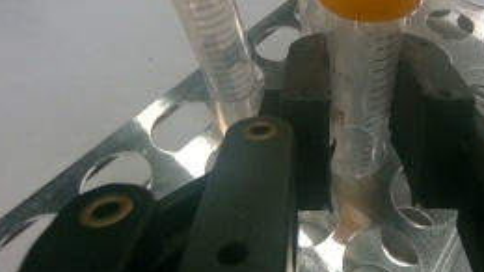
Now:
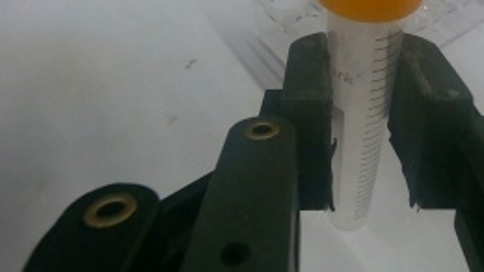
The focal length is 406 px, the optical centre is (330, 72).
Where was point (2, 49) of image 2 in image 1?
out of view
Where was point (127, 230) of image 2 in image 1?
on the gripper
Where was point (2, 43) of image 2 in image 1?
out of view
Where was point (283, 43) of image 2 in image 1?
out of view
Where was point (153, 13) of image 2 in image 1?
out of view
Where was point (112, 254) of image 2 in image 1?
on the gripper
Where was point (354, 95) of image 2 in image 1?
moved
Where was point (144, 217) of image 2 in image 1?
on the gripper
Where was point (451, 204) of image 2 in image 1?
on the gripper
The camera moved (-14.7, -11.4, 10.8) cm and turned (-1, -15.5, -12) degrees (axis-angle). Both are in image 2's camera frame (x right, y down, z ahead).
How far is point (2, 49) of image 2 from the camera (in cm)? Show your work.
Same point in image 1: out of view, so can't triangulate
Estimated depth ≈ 25.8 cm
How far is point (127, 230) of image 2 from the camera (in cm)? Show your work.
Same point in image 1: it moves with the camera, so can't triangulate
Estimated depth ≈ 5.3 cm
